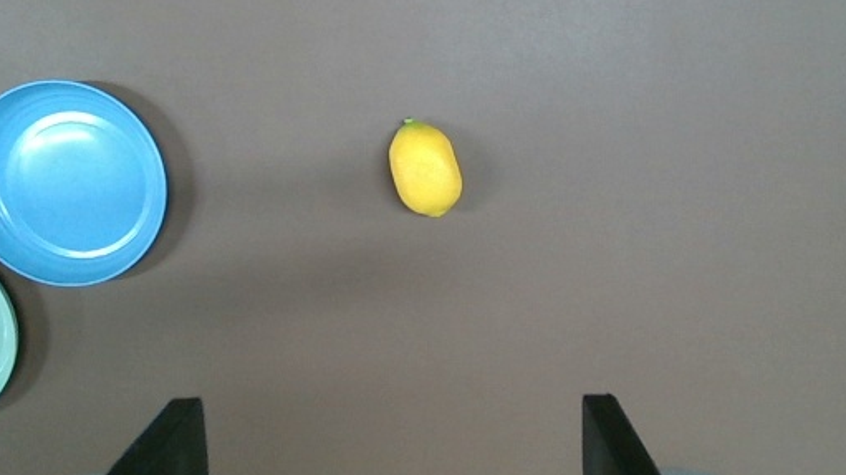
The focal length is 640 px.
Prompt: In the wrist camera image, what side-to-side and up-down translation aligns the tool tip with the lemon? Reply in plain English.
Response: You'd go 0.3 cm right and 1.6 cm up.

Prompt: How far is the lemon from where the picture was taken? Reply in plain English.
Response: Estimated at 56.1 cm.

